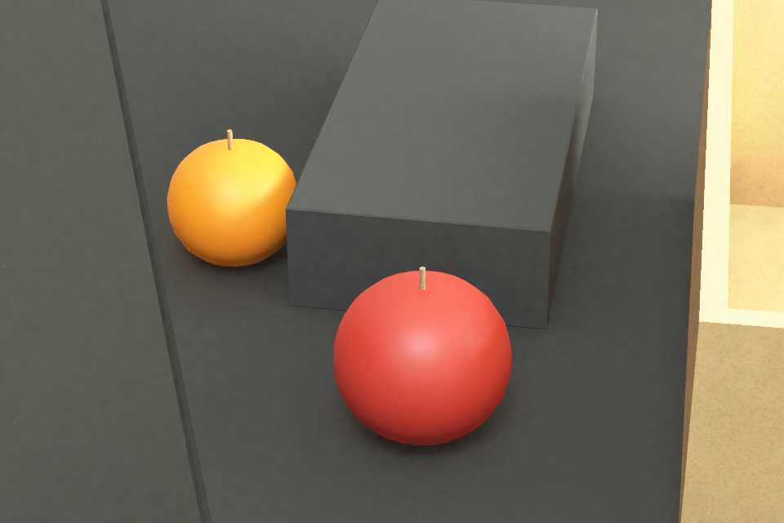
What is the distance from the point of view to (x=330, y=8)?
124.0 cm

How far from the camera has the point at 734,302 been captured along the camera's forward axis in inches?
37.21

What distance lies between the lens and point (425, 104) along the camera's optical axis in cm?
100.9

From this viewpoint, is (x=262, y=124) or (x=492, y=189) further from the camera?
(x=262, y=124)

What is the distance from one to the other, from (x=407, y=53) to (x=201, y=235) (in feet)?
0.59

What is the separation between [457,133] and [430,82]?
0.06 m

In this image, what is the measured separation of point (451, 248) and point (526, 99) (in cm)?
13.0

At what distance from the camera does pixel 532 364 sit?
0.91 m

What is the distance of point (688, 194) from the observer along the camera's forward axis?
103.9 cm

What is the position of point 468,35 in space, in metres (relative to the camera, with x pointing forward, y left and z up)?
(1.078, -0.042, 0.124)

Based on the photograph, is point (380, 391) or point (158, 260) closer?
point (380, 391)

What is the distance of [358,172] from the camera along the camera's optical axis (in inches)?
37.36

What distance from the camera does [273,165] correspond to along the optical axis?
95.9 cm

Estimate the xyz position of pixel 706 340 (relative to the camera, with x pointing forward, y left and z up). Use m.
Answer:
(0.726, -0.117, -0.029)

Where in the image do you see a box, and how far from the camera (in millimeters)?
(448, 154), 963 millimeters

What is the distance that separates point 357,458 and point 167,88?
1.217ft

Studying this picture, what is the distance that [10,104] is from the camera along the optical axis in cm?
289.6

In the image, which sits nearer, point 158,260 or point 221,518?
point 221,518
